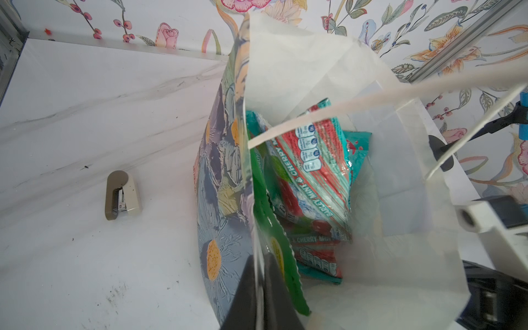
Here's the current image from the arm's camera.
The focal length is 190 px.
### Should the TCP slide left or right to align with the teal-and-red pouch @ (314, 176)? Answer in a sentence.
For alignment with the teal-and-red pouch @ (314, 176), the direction of travel is right.

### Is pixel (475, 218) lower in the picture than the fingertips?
No.

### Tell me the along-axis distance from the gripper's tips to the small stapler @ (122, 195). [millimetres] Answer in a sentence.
For the fingertips to be even with the small stapler @ (122, 195), the arm must advance 165 millimetres.

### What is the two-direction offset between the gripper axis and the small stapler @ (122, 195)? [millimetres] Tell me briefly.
It's 203 millimetres left and 79 millimetres down.

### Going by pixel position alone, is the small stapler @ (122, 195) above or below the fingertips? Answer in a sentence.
The small stapler @ (122, 195) appears above the fingertips in the camera image.

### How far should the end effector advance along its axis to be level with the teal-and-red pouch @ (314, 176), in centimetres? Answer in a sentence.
The forward distance from the fingertips along the gripper's axis to the teal-and-red pouch @ (314, 176) is 8 centimetres.

